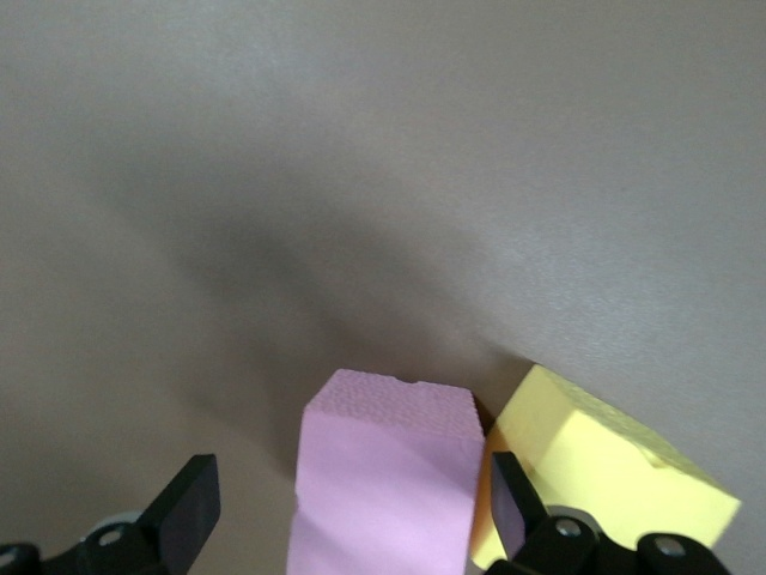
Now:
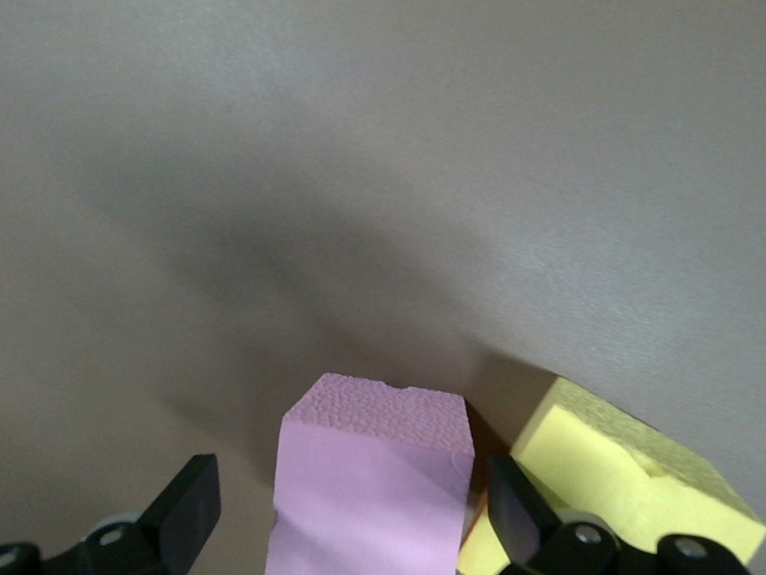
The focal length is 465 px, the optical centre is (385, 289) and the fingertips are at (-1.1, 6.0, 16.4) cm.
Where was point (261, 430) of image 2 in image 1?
[277, 422]
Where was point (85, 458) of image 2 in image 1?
[98, 446]
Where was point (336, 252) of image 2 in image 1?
[331, 243]
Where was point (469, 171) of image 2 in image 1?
[455, 168]
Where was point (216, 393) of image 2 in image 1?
[230, 385]
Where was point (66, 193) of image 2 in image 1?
[74, 181]
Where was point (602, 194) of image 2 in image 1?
[579, 193]
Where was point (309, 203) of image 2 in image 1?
[304, 194]
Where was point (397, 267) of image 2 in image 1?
[387, 258]
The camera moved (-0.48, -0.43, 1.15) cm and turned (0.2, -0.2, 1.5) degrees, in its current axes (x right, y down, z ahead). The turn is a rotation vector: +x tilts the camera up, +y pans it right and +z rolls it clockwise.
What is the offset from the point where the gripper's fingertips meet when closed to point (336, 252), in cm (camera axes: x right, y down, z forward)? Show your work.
Same point in image 1: (331, 243)
Lens distortion: small
With the camera's turn undone = (331, 243) rotated by (-0.2, 0.2, -1.5) degrees = (331, 246)
Shift in y = 246 - 252 = -6 px, too small to triangulate
Estimated depth ≈ 19.4 cm
Right of the camera = (x - centre x) × depth / focal length = (336 - 385) × 19.4 / 465 = -2.0 cm
Down from the camera = (y - centre y) × depth / focal length = (252 - 289) × 19.4 / 465 = -1.5 cm
From the fingertips = (right, down, depth) - fingertips = (-2.0, -1.5, 19.4) - (-1.1, 6.0, 16.4) = (-0.9, -7.5, 3.0) cm
Would the fingertips close on that exact spot? no
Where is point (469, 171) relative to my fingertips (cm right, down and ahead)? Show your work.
Same point in image 1: (455, 168)
Lens distortion: small
With the camera's turn undone = (455, 168) rotated by (-0.2, 0.2, -1.5) degrees = (453, 168)
Shift in x = 453 - 469 = -16 px
Pixels from centre = 453 - 385 = 68 px
Depth = (focal length × move right - pixels from centre × move ahead) / shift = (465 × (-0.48) - 68 × 1.15) / (-16) = (-223.2 - 78.2) / (-16) = -301.4 / (-16) = 18.8 cm
Right of the camera = (x - centre x) × depth / focal length = (469 - 385) × 18.8 / 465 = 3.4 cm
Down from the camera = (y - centre y) × depth / focal length = (171 - 289) × 18.8 / 465 = -4.8 cm
From the fingertips = (right, down, depth) - fingertips = (3.4, -4.8, 18.8) - (-1.1, 6.0, 16.4) = (4.5, -10.8, 2.4) cm
Would the fingertips close on that exact spot? no
